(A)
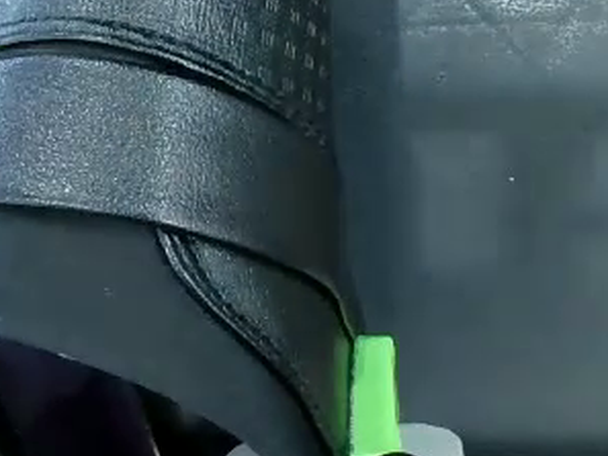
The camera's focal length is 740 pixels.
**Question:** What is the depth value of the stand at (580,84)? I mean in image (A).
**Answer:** It's 20.0 centimetres away.

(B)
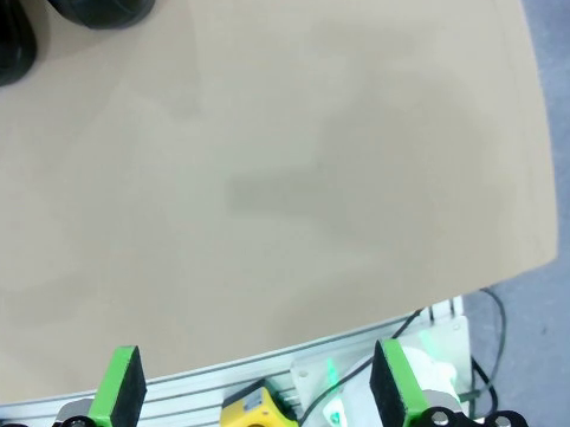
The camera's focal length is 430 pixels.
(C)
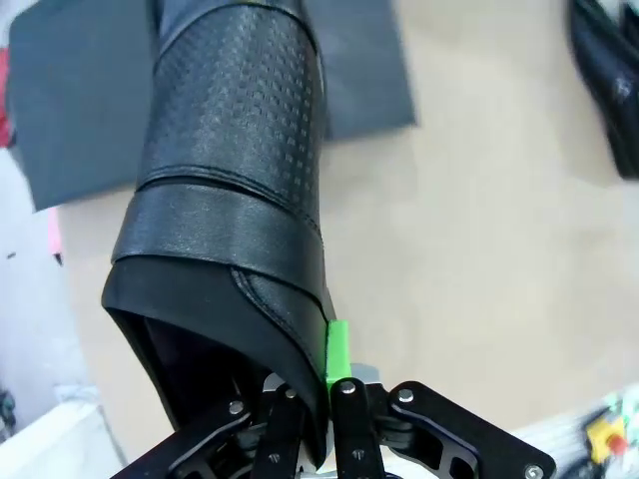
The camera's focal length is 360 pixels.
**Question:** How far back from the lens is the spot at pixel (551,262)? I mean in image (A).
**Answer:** Its depth is about 21.6 centimetres.

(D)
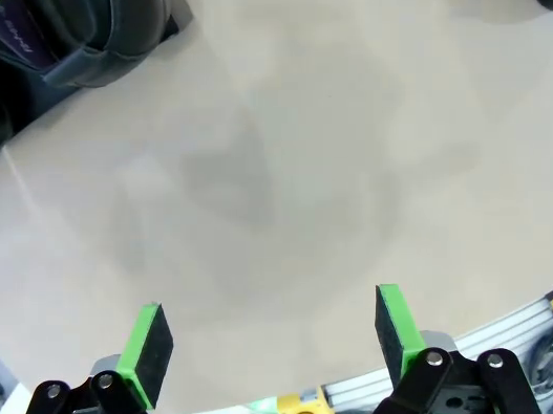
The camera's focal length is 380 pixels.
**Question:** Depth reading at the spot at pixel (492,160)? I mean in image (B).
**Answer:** Somewhere near 34.0 centimetres.

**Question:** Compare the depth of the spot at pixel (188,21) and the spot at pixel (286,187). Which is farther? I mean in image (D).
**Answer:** The spot at pixel (286,187) is further.

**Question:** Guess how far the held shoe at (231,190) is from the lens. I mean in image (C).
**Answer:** 10.1 centimetres or so.

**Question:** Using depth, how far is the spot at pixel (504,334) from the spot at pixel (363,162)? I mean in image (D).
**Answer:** Roughly 48.0 centimetres.

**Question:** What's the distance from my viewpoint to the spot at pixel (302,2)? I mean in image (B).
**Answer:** Roughly 29.9 centimetres from the viewpoint.

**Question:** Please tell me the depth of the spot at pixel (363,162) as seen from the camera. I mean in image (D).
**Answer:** The spot at pixel (363,162) sits about 30.5 centimetres away.

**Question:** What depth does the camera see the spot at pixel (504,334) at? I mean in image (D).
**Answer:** 55.0 centimetres, roughly.

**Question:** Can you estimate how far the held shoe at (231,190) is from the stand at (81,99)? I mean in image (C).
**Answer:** It's about 32.4 centimetres.

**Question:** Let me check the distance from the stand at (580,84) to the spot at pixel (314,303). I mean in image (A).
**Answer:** About 12.8 centimetres apart.

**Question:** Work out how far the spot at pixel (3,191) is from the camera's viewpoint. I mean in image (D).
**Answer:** Around 31.8 centimetres.

